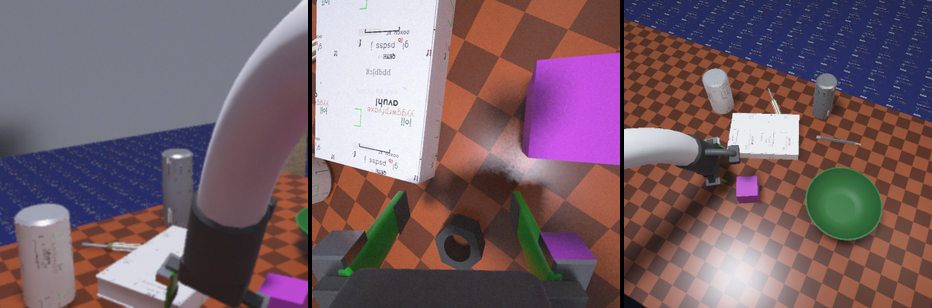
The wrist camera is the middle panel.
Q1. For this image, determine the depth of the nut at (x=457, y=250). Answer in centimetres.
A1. 14 centimetres

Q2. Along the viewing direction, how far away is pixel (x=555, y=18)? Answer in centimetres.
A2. 11 centimetres

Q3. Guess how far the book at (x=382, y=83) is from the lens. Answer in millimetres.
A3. 128 millimetres

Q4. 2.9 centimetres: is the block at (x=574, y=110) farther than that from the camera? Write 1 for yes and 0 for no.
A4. 1

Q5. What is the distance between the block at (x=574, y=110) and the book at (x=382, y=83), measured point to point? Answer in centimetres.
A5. 14 centimetres

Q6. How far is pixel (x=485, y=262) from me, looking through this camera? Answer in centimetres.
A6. 15 centimetres

